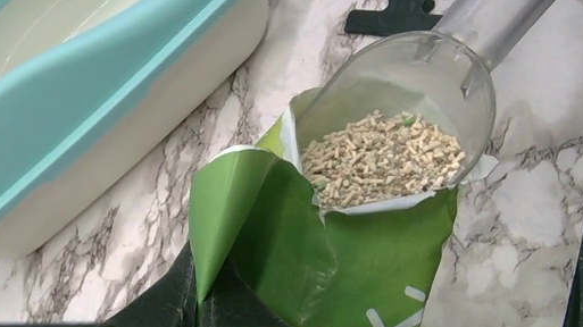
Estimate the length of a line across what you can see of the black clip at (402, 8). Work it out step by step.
True size ≈ 7.3 cm
Edge pixels: (348, 16), (435, 4)
Size in pixels = √((435 - 348)² + (16 - 4)²) = 88 px
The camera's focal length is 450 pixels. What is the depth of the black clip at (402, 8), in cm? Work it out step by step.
Depth = focal length × true size / size in pixels = 450 × 7.3 / 88 = 37.3 cm
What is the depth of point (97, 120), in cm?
38.0
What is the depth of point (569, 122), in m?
0.297
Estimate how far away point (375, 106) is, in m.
0.181
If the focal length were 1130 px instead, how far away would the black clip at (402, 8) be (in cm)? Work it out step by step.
Depth = focal length × true size / size in pixels = 1130 × 7.3 / 88 = 93.7 cm
